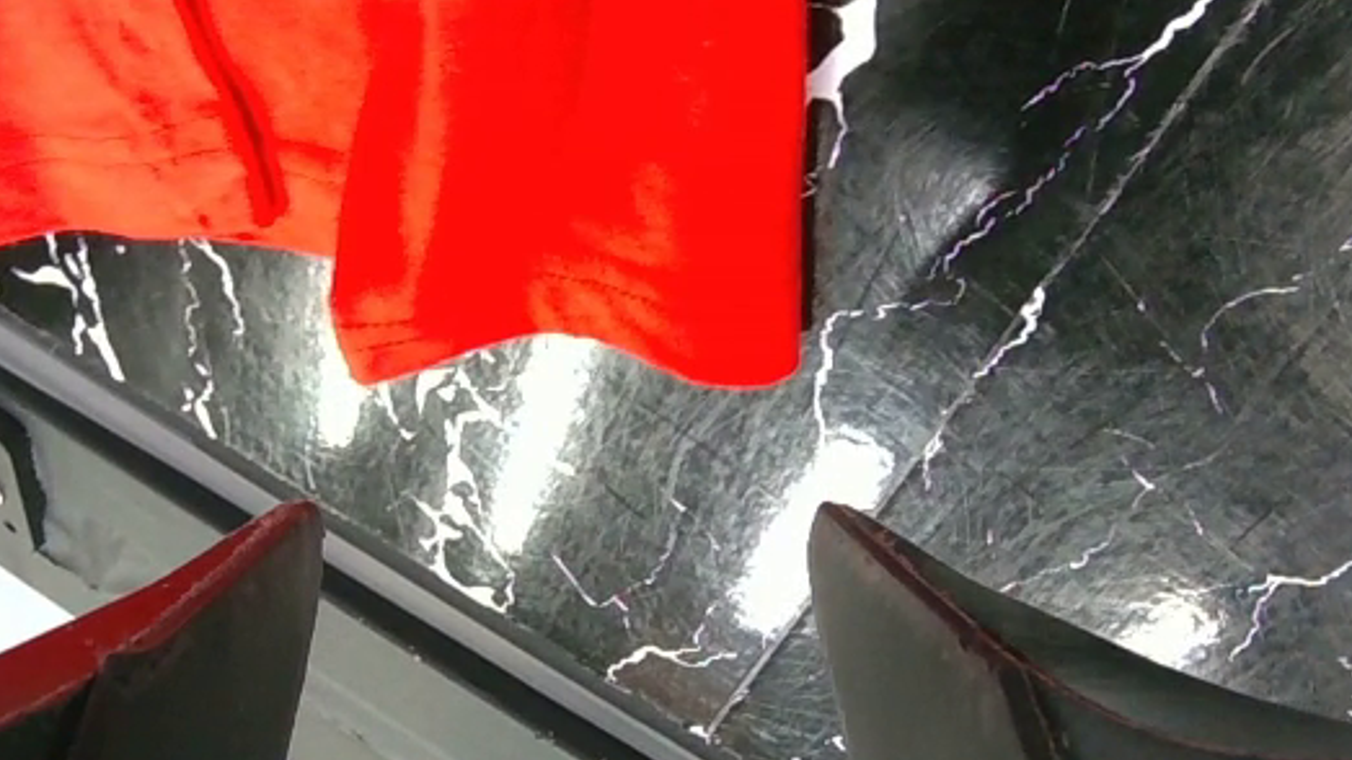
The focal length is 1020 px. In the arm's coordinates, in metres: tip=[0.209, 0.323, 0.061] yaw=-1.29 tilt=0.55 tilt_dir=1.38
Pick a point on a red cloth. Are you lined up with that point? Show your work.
Red cloth: pixel (440, 24)
Going straight down, the gripper lands at: (671, 386)
Offset right in the image: about -0.037 m
Offset up in the image: about 0.060 m
Image right, in the arm's axes = (cos(yaw), sin(yaw)) = (cos(-1.29), sin(-1.29)) = (0.277, -0.961)
Image up, in the arm's axes = (-sin(yaw), cos(yaw)) = (0.961, 0.277)
Move = offset right * image right + offset up * image up = -0.037 * (0.277, -0.961) + 0.060 * (0.961, 0.277) = (0.047, 0.052) m
Goal = tip + move = (0.209, 0.323) + (0.047, 0.052) = (0.256, 0.375) m
Length of the move = sqrt(0.047^2 + 0.052^2) = 0.070 m
Lined up (within 0.02 m)? 0.070 >= 0.02, so no
